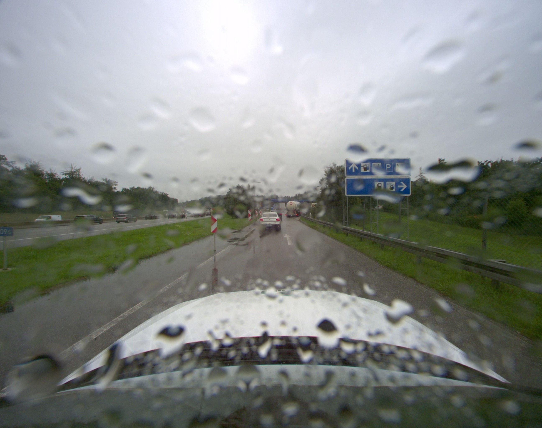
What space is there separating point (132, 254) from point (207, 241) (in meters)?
2.56

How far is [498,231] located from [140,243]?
5909 centimetres

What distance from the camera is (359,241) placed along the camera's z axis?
9.40 meters

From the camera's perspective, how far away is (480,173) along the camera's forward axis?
74.9m

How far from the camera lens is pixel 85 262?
20.7ft

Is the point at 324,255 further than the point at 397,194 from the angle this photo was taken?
No

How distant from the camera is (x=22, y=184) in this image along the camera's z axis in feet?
206

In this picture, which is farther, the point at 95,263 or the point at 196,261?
the point at 196,261

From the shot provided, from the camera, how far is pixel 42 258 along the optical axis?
6.67 m

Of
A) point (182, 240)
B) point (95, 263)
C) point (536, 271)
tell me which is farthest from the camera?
point (536, 271)

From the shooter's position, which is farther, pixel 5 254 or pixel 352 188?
pixel 352 188

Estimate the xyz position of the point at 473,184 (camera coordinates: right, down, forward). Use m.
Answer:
(72.12, -10.31, 73.63)

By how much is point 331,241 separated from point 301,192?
30.6m

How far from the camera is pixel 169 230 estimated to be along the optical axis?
17317 mm

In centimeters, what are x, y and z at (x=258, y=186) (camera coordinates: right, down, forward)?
(-152, -236, 1875)

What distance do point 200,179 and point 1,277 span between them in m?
5.83

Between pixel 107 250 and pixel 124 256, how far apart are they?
2647 millimetres

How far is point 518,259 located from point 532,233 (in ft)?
54.4

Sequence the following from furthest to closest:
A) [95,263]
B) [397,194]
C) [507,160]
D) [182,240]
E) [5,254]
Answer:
1. [507,160]
2. [397,194]
3. [182,240]
4. [5,254]
5. [95,263]

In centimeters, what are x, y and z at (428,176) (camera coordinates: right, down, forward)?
(1005, -232, 1324)

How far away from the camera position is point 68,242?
9273mm

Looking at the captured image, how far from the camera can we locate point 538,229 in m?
33.6

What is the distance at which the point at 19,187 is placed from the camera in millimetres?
62972
